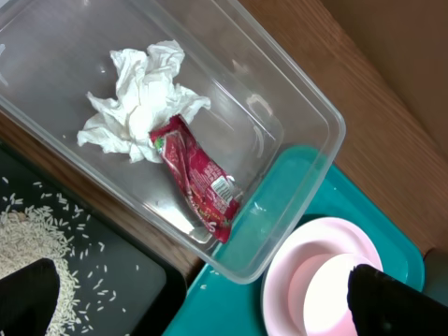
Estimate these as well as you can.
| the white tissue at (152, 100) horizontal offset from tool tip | left: 0.05m |
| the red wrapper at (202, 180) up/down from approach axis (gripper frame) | down: 0.08m |
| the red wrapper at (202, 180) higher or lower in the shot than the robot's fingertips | higher |
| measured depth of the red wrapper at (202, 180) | 0.31m |
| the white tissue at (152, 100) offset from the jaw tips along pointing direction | 0.20m |
